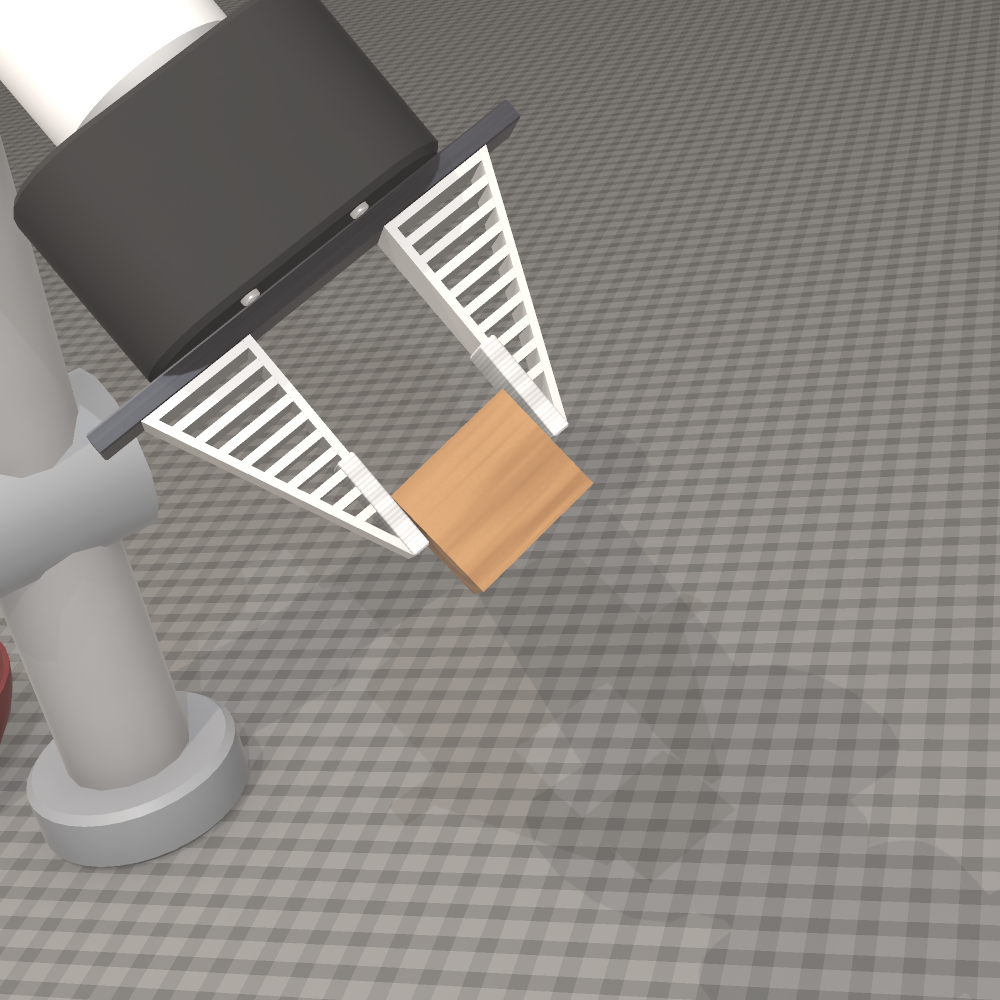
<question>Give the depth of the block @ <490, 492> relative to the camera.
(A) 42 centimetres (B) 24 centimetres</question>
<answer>A</answer>
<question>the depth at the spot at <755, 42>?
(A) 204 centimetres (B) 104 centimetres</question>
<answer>A</answer>
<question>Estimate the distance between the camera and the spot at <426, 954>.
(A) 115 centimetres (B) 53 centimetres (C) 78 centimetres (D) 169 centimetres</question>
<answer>C</answer>
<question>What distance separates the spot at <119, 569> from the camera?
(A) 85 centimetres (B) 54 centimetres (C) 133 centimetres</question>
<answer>A</answer>
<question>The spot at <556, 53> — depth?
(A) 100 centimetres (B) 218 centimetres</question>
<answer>B</answer>
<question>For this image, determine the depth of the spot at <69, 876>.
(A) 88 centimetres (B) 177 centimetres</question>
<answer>A</answer>
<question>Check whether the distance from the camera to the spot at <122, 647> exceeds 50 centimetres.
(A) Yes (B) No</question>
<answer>A</answer>
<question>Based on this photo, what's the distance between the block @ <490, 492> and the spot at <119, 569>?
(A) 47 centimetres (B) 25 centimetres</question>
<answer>A</answer>
